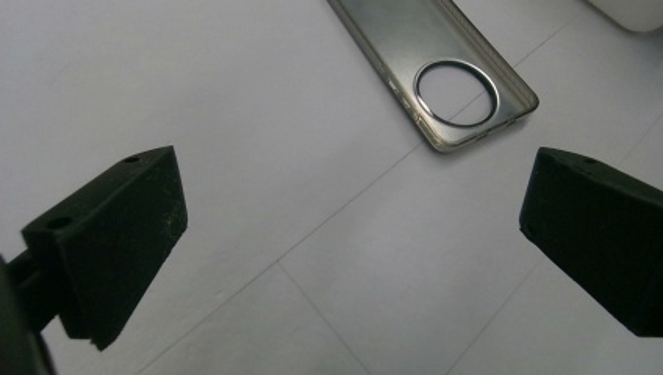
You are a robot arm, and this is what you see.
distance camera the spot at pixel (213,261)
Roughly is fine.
Estimated at 17 centimeters.
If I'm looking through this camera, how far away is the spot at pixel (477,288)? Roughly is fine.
I'd say 18 centimeters.
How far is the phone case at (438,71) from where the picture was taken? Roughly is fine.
Close to 23 centimeters.
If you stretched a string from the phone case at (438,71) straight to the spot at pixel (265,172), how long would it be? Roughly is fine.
Approximately 14 centimeters.
